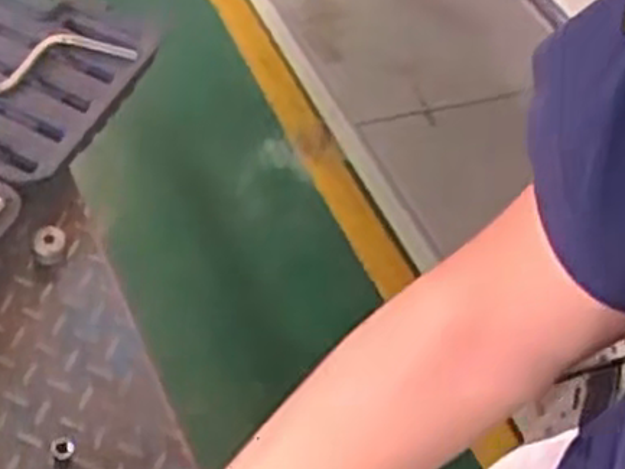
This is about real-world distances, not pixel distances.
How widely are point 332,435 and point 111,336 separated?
447 mm

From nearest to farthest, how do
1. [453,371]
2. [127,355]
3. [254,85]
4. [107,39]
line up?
[453,371]
[127,355]
[107,39]
[254,85]

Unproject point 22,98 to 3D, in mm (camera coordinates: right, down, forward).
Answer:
(-314, -147, 1057)

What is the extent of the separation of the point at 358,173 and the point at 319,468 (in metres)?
1.627

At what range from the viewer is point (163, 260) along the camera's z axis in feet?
6.525

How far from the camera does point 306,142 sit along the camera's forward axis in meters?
2.152

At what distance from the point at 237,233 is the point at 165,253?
151 mm

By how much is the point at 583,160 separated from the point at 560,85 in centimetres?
4.5

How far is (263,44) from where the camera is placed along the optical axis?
234.9cm

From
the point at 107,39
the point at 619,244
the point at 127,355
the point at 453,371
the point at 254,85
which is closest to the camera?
the point at 619,244

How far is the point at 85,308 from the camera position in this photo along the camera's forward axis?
3.079 ft

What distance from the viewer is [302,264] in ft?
6.590

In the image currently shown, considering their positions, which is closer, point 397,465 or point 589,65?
point 589,65

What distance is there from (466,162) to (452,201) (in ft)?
0.282

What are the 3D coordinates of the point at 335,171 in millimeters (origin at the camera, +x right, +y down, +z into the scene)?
(46, -133, 2116)

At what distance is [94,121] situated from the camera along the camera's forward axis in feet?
3.502

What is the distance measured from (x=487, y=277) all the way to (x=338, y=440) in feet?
0.392

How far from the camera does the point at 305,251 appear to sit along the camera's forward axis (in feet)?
6.630

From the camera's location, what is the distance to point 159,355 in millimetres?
1938

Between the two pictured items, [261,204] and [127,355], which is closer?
[127,355]

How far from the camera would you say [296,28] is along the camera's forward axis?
2208 mm

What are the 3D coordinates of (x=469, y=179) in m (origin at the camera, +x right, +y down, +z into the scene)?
(0.323, -0.116, 2.136)
